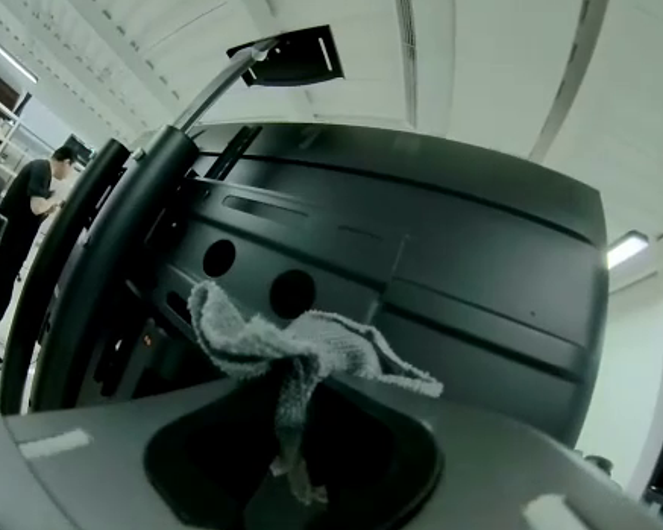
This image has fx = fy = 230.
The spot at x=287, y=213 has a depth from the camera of 15.8 cm.
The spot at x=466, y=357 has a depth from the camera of 16.9 cm.
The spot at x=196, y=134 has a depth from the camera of 43.2 cm.
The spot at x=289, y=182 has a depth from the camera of 27.9 cm.
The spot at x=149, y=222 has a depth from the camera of 16.7 cm.
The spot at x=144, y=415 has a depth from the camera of 4.3 cm.
